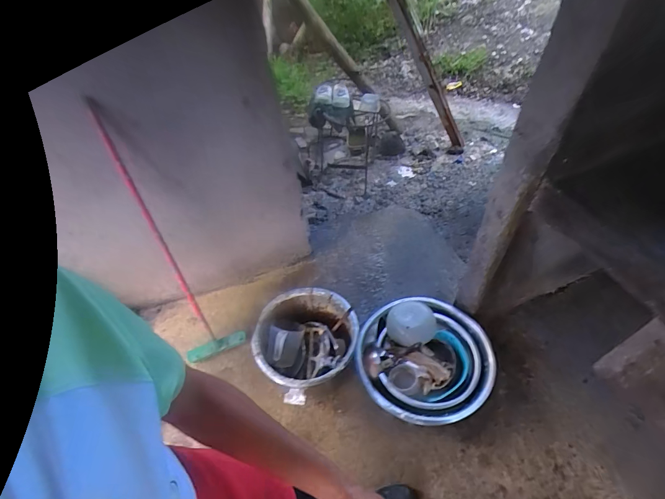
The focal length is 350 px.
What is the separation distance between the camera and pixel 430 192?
2.096m

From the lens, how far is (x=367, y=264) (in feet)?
5.597

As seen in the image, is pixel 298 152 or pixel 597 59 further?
pixel 298 152

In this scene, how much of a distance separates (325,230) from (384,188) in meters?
0.516

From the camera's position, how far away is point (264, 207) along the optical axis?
1575 millimetres

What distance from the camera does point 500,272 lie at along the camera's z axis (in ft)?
3.899

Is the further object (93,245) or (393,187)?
(393,187)

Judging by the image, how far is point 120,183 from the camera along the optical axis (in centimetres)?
115.0

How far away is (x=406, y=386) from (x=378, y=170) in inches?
60.68

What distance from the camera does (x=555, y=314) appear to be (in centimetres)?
132.2

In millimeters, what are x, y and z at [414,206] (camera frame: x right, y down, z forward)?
(474, -247, 2006)

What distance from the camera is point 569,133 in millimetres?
723

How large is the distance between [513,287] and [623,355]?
17.31 inches

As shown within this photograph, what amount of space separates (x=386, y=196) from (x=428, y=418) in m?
1.348

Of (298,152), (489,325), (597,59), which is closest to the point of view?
(597,59)

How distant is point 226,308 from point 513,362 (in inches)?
48.79

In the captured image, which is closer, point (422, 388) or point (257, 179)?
point (422, 388)

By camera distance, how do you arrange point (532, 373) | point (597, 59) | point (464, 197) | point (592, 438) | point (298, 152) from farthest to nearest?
point (298, 152)
point (464, 197)
point (532, 373)
point (592, 438)
point (597, 59)

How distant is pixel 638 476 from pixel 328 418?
0.927 meters

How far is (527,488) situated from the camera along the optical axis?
3.375ft

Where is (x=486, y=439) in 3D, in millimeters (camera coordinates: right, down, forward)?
(503, 618, 1125)

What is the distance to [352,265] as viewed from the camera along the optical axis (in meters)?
1.720

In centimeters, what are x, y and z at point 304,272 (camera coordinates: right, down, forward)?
(-13.7, 11.6, 171.6)
